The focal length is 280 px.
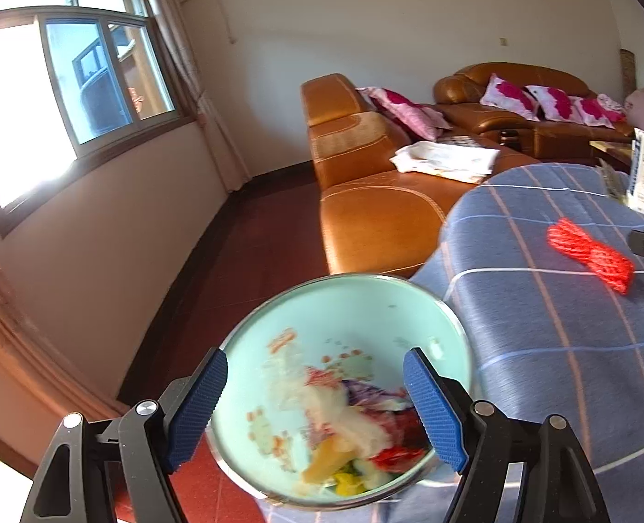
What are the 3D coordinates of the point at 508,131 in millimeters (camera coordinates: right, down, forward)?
(1224, -873, 1429)

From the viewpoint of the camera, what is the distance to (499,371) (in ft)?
0.492

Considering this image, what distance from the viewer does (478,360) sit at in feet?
0.560

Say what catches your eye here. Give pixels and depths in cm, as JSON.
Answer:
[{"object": "pale green bowl", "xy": [342, 340], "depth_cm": 33.5}, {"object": "orange leather sofa", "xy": [374, 216], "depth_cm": 83.2}, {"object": "blue checked tablecloth", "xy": [545, 345], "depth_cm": 14.6}]

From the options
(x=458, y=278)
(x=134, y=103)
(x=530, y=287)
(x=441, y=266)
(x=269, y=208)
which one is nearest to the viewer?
(x=530, y=287)

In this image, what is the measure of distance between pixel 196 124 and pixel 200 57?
2.320ft

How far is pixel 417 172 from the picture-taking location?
3.230ft

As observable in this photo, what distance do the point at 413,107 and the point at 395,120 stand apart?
0.412 feet

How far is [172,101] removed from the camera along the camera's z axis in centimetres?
173.1

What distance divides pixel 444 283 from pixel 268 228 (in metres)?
1.701

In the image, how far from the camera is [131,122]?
126.0 cm

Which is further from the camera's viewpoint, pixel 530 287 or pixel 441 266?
pixel 441 266

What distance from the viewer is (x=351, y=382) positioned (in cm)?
31.1

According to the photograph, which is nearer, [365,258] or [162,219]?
[365,258]

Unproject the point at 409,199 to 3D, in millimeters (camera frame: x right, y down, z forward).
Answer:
(271, -195, 844)

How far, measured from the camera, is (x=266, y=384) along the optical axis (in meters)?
0.285

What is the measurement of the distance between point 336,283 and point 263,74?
8.081ft

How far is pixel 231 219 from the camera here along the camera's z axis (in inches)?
86.33
